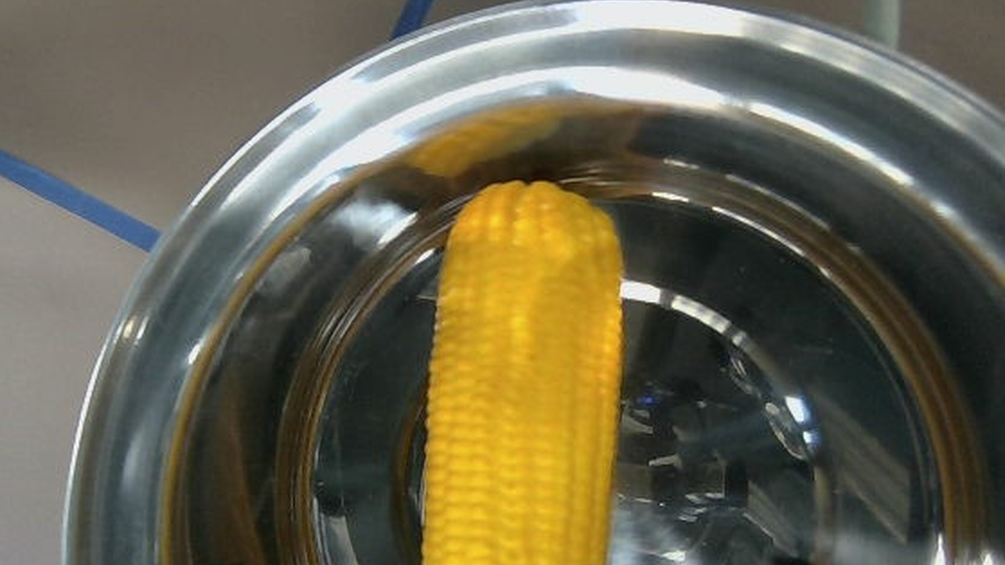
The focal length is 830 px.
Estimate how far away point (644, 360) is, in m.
0.253
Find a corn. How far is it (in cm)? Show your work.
Pixel: (527, 340)
Opposite edges: (427, 443), (614, 454)
Apparent size = sqrt((614 - 427)**2 + (454 - 443)**2) = 187 px
True size ~ 5.0 cm
Depth = focal length * true size / apparent size = 830 * 5.0 / 187 = 22.2 cm
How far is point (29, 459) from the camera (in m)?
0.353
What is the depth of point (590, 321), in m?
0.214
